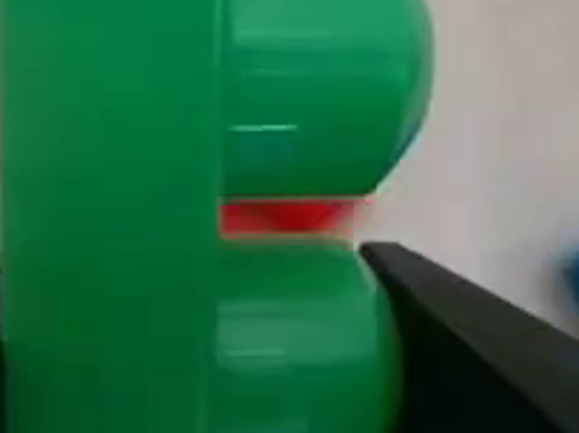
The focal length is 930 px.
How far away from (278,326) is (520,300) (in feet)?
0.523

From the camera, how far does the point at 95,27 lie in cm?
7.0

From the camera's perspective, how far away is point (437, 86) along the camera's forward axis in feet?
0.813

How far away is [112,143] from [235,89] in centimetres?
1.4

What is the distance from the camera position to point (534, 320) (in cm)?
9.2

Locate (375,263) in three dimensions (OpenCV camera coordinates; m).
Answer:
(0.009, 0.005, 0.106)

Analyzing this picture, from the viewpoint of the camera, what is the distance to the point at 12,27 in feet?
0.226

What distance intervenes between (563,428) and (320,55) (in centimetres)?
3.6

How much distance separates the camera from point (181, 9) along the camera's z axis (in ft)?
0.235

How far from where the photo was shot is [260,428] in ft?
0.284

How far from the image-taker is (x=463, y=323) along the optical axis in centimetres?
8.9

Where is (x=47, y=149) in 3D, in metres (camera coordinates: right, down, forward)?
(-0.020, -0.005, 0.072)

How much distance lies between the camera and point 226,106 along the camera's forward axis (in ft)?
0.270

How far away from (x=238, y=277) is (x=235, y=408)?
0.012m

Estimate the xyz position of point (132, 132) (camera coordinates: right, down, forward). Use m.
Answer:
(-0.013, -0.007, 0.073)

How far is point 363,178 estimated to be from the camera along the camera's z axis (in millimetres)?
91
